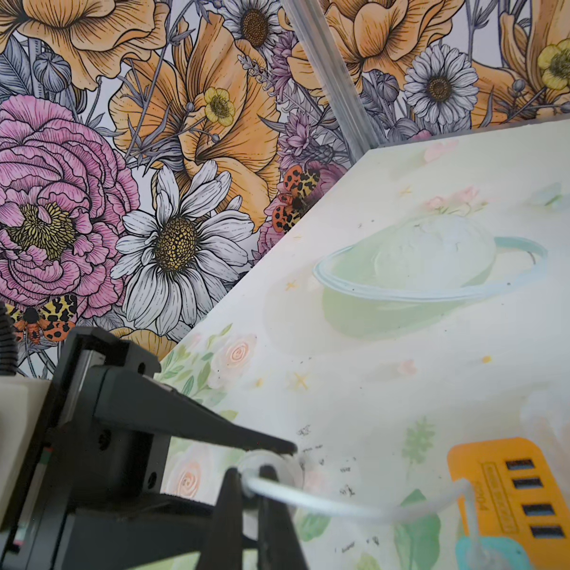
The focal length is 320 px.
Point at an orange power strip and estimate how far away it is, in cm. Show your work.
Position in the image: (521, 507)
Opposite edges: (480, 529), (560, 490)
Size in the image = √((560 - 480)² + (529 - 490)²) = 89 px
Actual size ≈ 4.7 cm
Depth = focal length × actual size / size in the image = 320 × 4.7 / 89 = 16.9 cm
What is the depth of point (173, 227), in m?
0.616
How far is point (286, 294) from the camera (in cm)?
52.0
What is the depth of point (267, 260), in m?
0.639
